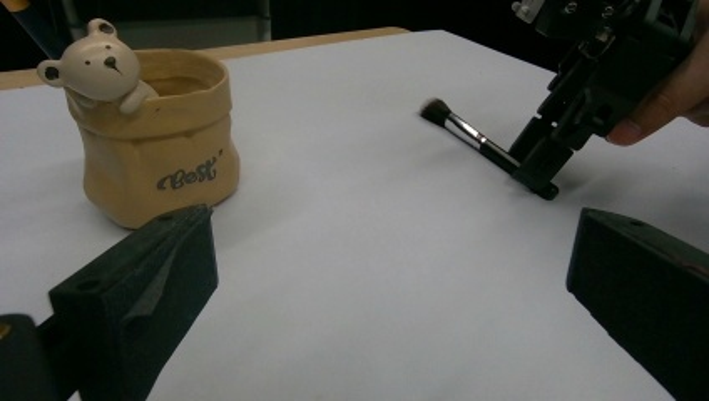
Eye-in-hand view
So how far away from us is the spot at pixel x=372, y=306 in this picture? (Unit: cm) 18.6
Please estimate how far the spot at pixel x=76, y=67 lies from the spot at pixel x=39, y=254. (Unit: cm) 10.4
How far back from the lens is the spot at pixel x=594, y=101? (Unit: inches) 8.5
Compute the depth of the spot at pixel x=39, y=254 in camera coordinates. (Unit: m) 0.184
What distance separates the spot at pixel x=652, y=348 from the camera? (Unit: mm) 68
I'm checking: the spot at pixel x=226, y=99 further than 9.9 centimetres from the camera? yes
